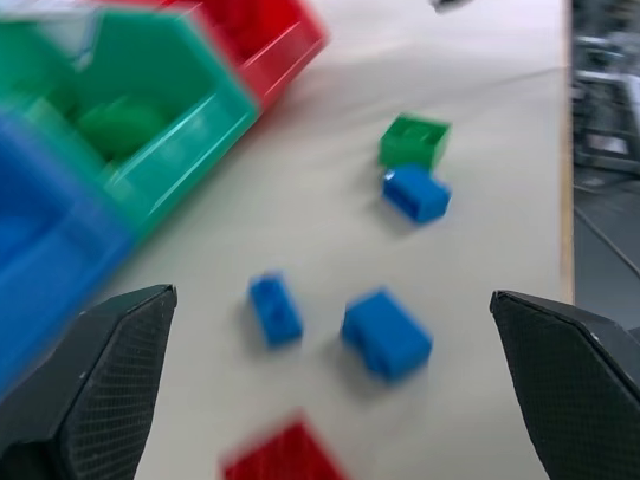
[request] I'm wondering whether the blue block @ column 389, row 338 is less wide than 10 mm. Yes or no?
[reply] no
